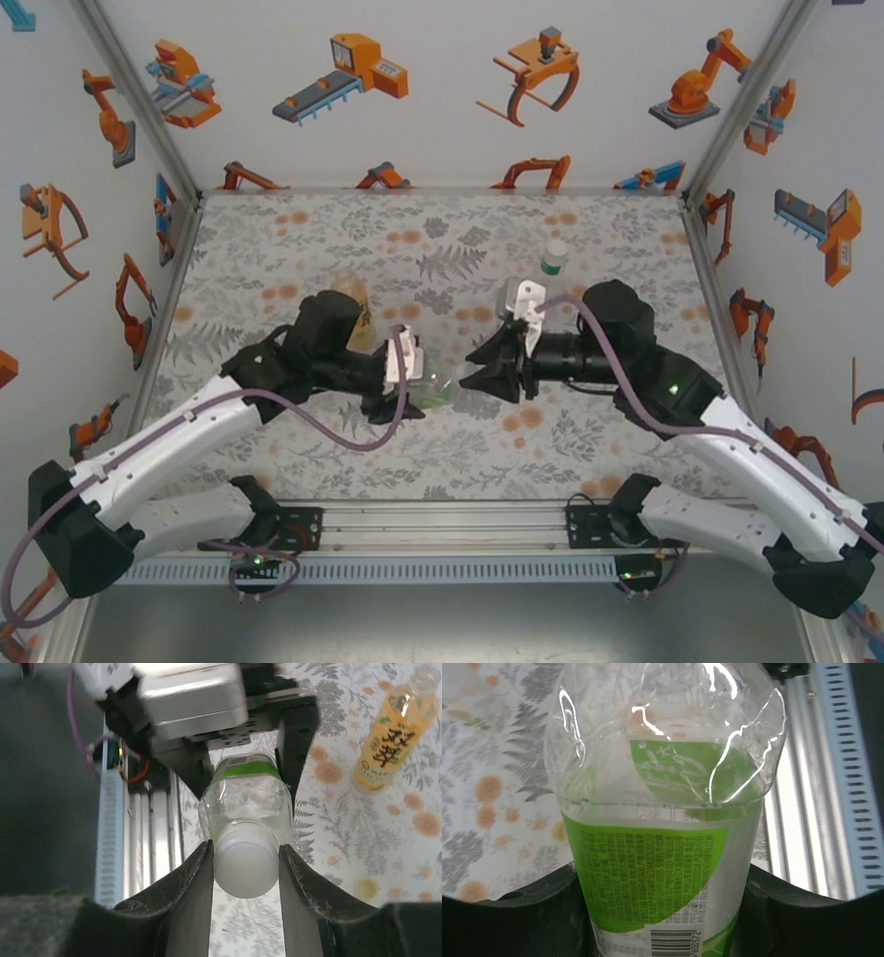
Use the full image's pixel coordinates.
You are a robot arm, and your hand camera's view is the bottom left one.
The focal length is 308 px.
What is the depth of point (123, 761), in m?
0.55
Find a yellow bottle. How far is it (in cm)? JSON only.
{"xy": [388, 733], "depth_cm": 38.0}
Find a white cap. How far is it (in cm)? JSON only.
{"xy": [246, 869], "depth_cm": 14.5}
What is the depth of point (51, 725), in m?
0.59
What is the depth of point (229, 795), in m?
0.18
